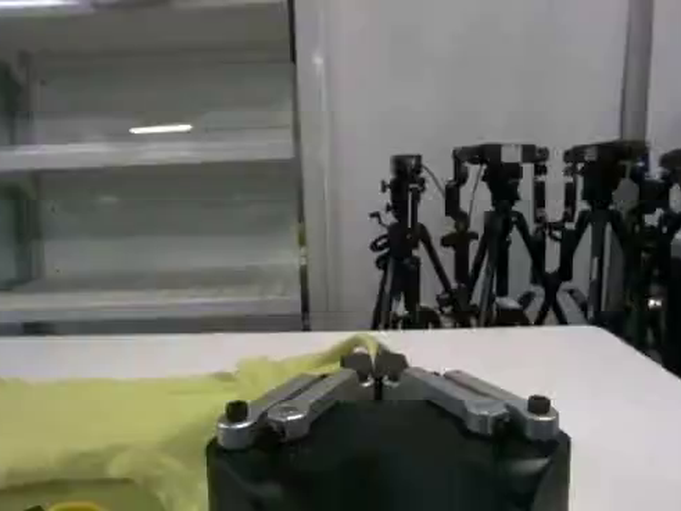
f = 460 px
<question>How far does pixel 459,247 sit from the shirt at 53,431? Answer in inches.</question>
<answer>37.8 in</answer>
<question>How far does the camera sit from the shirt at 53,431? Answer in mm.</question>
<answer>416 mm</answer>
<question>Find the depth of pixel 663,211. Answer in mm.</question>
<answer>1278 mm</answer>
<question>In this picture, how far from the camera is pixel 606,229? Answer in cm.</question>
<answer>122.0 cm</answer>
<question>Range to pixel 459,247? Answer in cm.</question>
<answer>117.1 cm</answer>
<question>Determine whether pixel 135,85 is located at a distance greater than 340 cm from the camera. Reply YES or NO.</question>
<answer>NO</answer>
